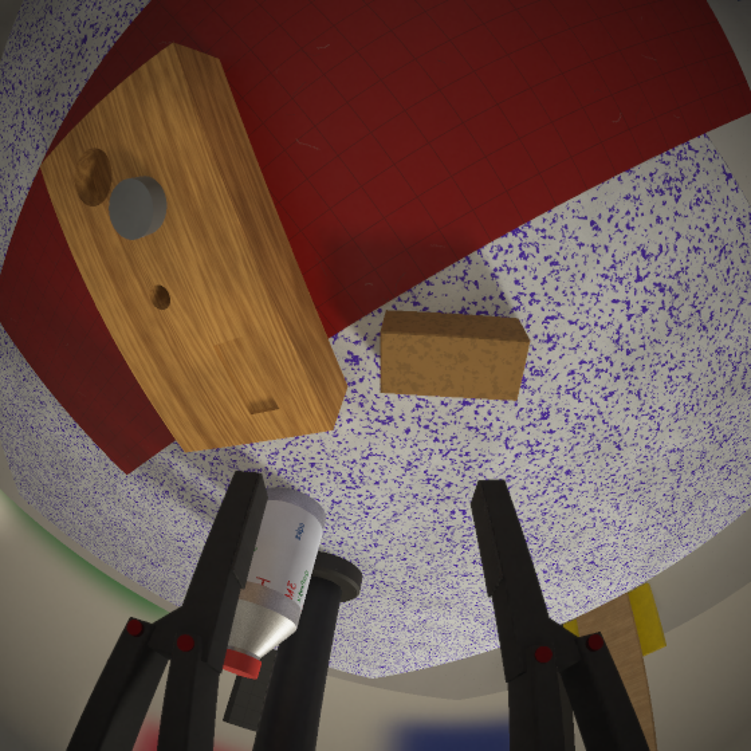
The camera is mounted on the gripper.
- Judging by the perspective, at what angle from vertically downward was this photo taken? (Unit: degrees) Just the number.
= 33
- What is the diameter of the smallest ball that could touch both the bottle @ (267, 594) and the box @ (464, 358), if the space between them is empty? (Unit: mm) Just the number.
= 146
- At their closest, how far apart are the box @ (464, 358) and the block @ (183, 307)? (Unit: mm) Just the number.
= 27
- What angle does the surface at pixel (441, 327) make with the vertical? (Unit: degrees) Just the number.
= 1
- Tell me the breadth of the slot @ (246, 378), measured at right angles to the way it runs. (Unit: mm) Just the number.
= 19
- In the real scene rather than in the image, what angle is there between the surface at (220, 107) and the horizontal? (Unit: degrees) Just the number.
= 90
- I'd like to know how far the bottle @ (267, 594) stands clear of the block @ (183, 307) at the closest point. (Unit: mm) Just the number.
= 84
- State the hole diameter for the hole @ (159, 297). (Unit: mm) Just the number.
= 14
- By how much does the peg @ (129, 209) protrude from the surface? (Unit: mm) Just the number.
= 10
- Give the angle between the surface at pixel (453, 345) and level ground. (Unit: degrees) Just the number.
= 0
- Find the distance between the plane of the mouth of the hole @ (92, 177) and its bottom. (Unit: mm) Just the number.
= 15
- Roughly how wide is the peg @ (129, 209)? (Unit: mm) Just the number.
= 30
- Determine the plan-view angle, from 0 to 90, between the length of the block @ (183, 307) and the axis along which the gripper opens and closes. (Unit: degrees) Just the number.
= 70
